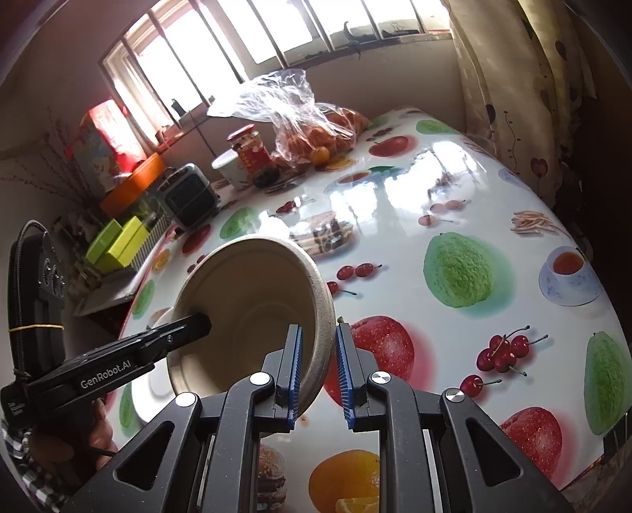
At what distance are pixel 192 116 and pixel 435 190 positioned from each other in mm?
768

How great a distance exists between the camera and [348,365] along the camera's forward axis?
0.279 feet

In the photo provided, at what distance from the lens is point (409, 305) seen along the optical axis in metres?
0.20

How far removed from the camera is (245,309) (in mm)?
184

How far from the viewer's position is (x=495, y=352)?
0.14m

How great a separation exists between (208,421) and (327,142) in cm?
47.5

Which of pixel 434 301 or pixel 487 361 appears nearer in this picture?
pixel 487 361

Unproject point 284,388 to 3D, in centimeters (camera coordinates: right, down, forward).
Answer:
(-1.0, 4.1, 7.4)

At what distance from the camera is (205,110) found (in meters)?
0.60

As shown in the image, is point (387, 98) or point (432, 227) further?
point (387, 98)

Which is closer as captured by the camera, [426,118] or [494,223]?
[494,223]

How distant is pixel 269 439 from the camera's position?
0.17 metres

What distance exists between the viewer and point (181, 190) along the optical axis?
0.45 metres

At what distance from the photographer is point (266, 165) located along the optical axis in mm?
471

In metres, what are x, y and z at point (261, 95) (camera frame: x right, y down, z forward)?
(-0.120, -0.386, 0.433)

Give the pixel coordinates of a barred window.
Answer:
[236, 47]

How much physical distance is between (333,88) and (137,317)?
0.73 metres

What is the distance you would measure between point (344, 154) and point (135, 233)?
2.054 ft
